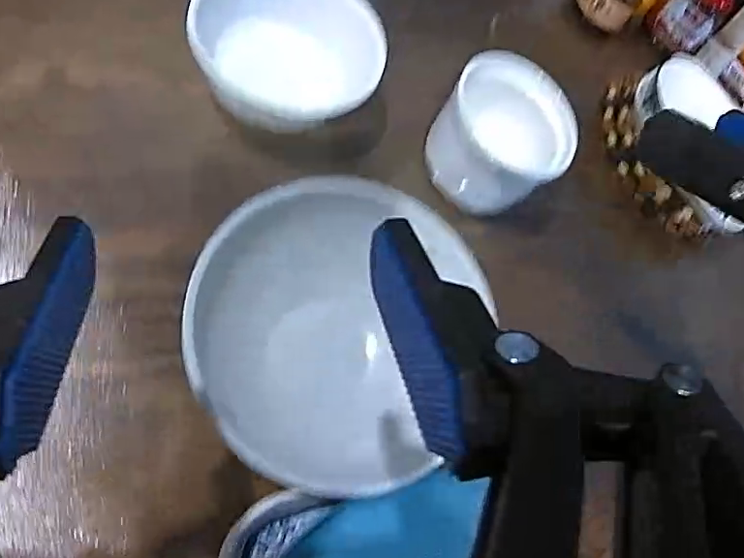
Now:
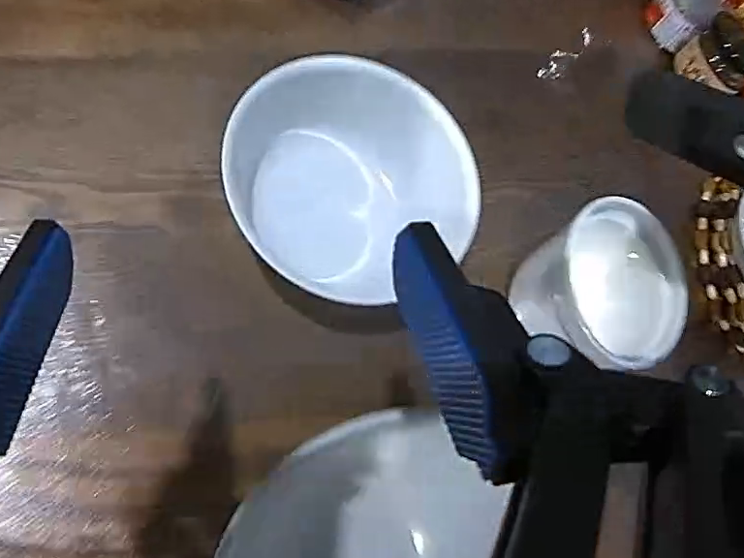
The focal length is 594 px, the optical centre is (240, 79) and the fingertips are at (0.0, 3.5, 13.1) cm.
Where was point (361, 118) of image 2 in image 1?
[294, 8]
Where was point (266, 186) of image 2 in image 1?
[220, 53]
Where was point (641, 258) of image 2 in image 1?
[534, 107]
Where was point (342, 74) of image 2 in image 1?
out of view
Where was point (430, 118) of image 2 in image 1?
[348, 6]
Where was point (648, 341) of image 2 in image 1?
[545, 161]
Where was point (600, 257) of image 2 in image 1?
[493, 94]
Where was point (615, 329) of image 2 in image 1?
[511, 146]
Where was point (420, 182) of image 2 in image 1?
[342, 51]
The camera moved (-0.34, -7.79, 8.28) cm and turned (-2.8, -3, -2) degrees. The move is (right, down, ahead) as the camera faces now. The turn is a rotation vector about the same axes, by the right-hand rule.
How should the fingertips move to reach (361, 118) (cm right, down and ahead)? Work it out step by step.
Match in image 1: (294, 8)
Lens distortion: small
Without the rotation = (294, 8) rotated by (2.8, 3, 2) degrees = (329, -20)
Shift in y = -20 - 118 = -138 px
Pixels from centre = -20 - 79 = -99 px
Depth = (focal length * move down - pixels from centre * move ahead) / shift = (594 * (-7.79) - (-99) * 8.28) / (-138) = (-4627.26 - (-819.72)) / (-138) = -3807.54 / (-138) = 27.6 cm
Right of the camera = (x - centre x) * depth / focal length = (361 - 240) * 27.6 / 594 = 5.6 cm
Down from the camera = (y - centre y) * depth / focal length = (118 - 79) * 27.6 / 594 = 1.8 cm
From the fingertips = (right, down, depth) - fingertips = (5.6, 1.8, 27.6) - (0.0, 3.5, 13.1) = (5.6, -1.7, 14.5) cm
Between the fingers? no
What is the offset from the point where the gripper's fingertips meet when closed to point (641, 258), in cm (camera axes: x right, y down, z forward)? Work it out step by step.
Match in image 1: (534, 107)
Lens distortion: too large to triangulate
Estimated depth: about 23.6 cm
Right of the camera: about 19.9 cm
Down from the camera: about 8.9 cm
From the fingertips = (right, down, depth) - fingertips = (19.9, 8.9, 23.6) - (0.0, 3.5, 13.1) = (19.9, 5.4, 10.5) cm
Between the fingers? no
